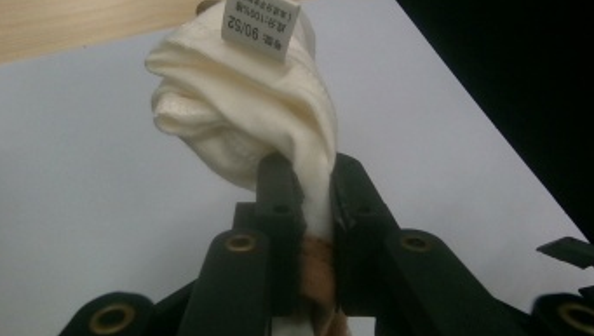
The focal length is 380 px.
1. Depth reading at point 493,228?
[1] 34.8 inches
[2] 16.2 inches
[2] 16.2 inches
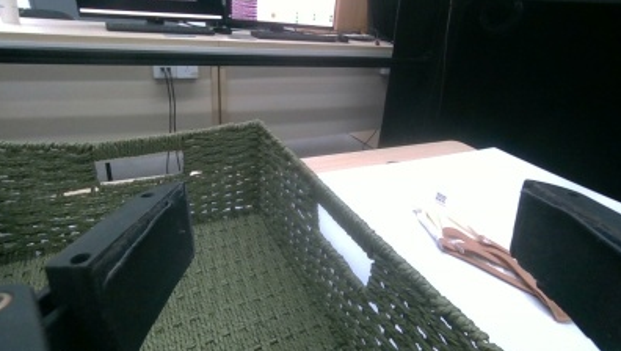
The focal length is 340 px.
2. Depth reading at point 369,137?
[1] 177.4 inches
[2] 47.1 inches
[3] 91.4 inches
[3] 91.4 inches
